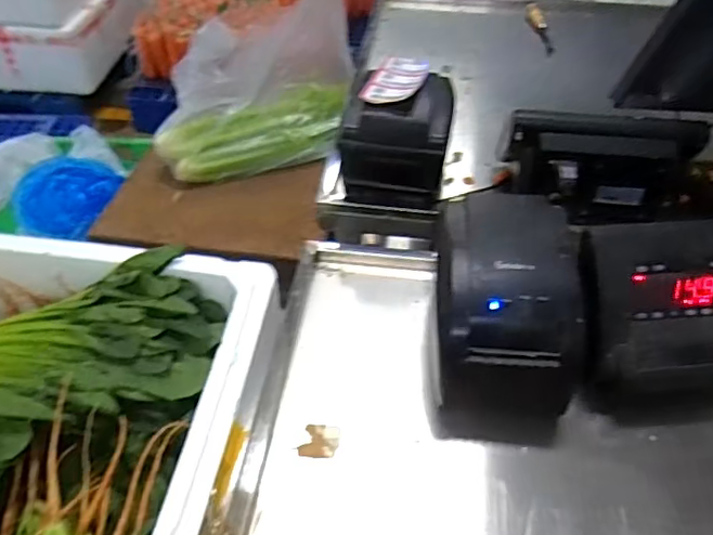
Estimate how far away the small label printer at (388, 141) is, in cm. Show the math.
Endpoints: (429, 73), (429, 209)
Physical span ≈ 19.9 cm
Apparent span = 209 - 73 = 136 px
Focal length ≈ 610 px
Depth = focal length × physical span / apparent span = 610 × 19.9 / 136 = 89.3 cm
